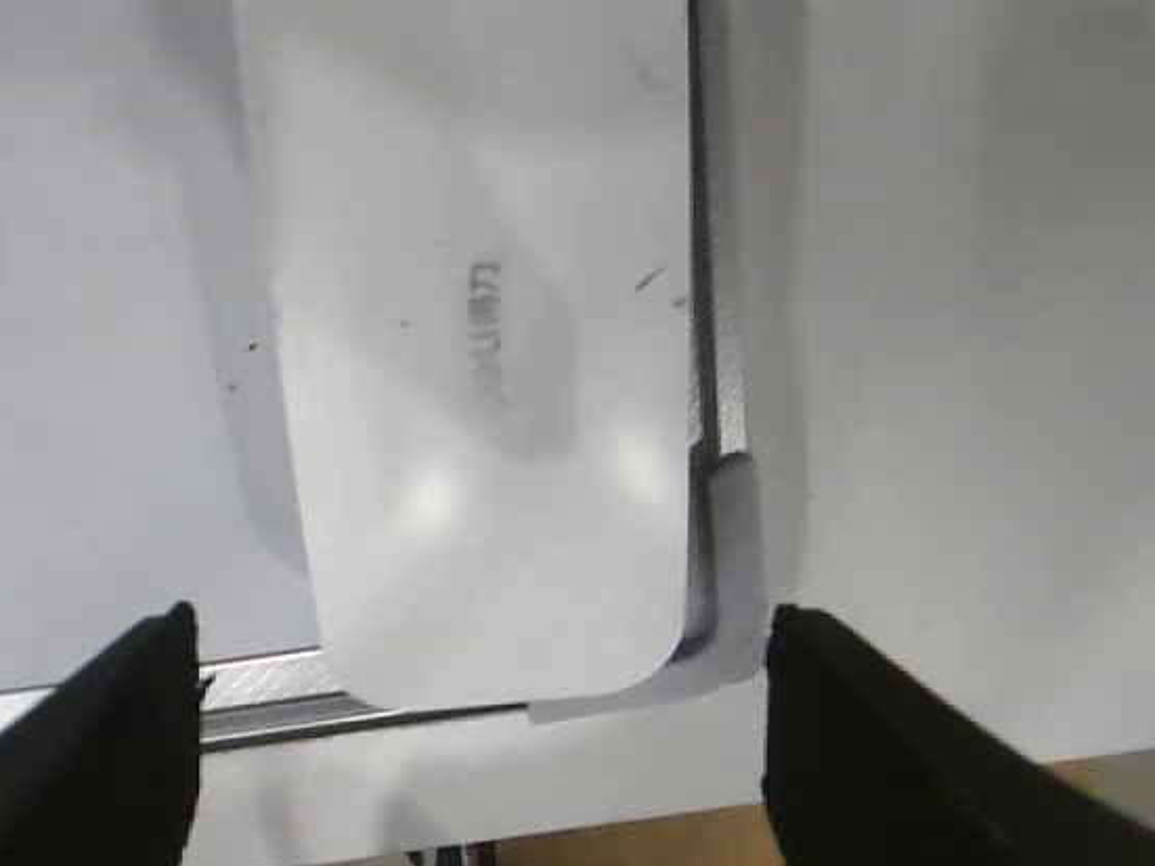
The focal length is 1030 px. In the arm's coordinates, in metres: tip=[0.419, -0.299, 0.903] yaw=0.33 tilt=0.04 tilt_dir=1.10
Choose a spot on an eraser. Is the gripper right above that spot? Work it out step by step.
Eraser: pixel (485, 357)
Going straight down, the gripper lands at: (466, 526)
Gap right in the picture ≈ 0.003 m
Gap up in the picture ≈ 0.027 m
Picture right, in the arm's axes = (cos(yaw), sin(yaw)) = (cos(0.33), sin(0.33)) = (0.946, 0.324)
Picture up, in the arm's axes = (-sin(yaw), cos(yaw)) = (-0.324, 0.946)
Move = gap right · picture right + gap up · picture up = 0.003 · (0.946, 0.324) + 0.027 · (-0.324, 0.946) = (-0.006, 0.027) m
New position = tip + move = (0.419, -0.299) + (-0.006, 0.027) = (0.413, -0.272) m
Length of the move = √((-0.006)² + 0.027²) = 0.028 m
Lined up (within 0.02 m)? 0.028 ≥ 0.02, so no
